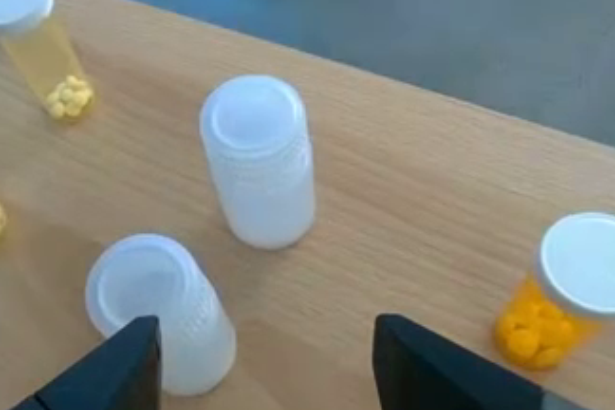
Distance the end effector must still advance to draw even with the white bottle @ column 192, row 333 in m? Leave out the unit.
Answer: 0.054
Distance the end effector must still advance to draw even with the orange bottle @ column 577, row 279 in m? Leave out the unit.
Answer: 0.037
Which way is the orange bottle @ column 577, row 279 from the fingertips, left or right, and how far in m?
Answer: 0.074 to the right
what's the side-to-side gap from the fingers to the white bottle @ column 192, row 333
[m]
Answer: 0.018 to the left
